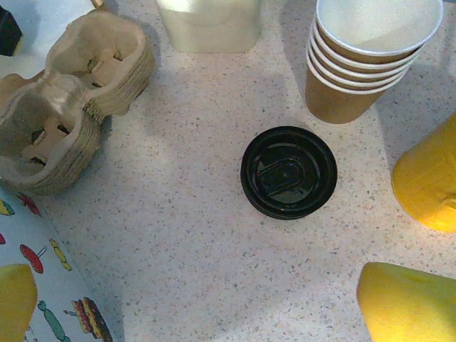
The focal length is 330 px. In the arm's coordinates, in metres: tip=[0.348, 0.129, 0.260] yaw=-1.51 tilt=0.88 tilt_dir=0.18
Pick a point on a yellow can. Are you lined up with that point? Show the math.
Yellow can: at (425, 170)
Where the gripper would land if lowered straight down: (230, 296)
Error right in the picture ≈ 0.171 m
Error up in the picture ≈ 0.095 m
Picture right, in the arm's axes = (cos(yaw), sin(yaw)) = (cos(-1.51), sin(-1.51)) = (0.061, -0.998)
Picture up, in the arm's axes = (-sin(yaw), cos(yaw)) = (0.998, 0.061)
Move = error right × picture right + error up × picture up = 0.171 × (0.061, -0.998) + 0.095 × (0.998, 0.061) = (0.105, -0.165) m
Target = tip + move = (0.348, 0.129) + (0.105, -0.165) = (0.453, -0.036) m
Distance to move = √(0.105² + (-0.165)²) = 0.196 m
Lined up (within 0.02 m)? 0.196 ≥ 0.02, so no
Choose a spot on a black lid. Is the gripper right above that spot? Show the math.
Black lid: at (288, 166)
Where the gripper would land if lowered straight down: (230, 296)
Error right in the picture ≈ 0.065 m
Error up in the picture ≈ 0.120 m
Picture right, in the arm's axes = (cos(yaw), sin(yaw)) = (cos(-1.51), sin(-1.51)) = (0.061, -0.998)
Picture up, in the arm's axes = (-sin(yaw), cos(yaw)) = (0.998, 0.061)
Move = error right × picture right + error up × picture up = 0.065 × (0.061, -0.998) + 0.120 × (0.998, 0.061) = (0.124, -0.058) m
Target = tip + move = (0.348, 0.129) + (0.124, -0.058) = (0.472, 0.071) m
Distance to move = √(0.124² + (-0.058)²) = 0.137 m
Lined up (within 0.02 m)? 0.137 ≥ 0.02, so no
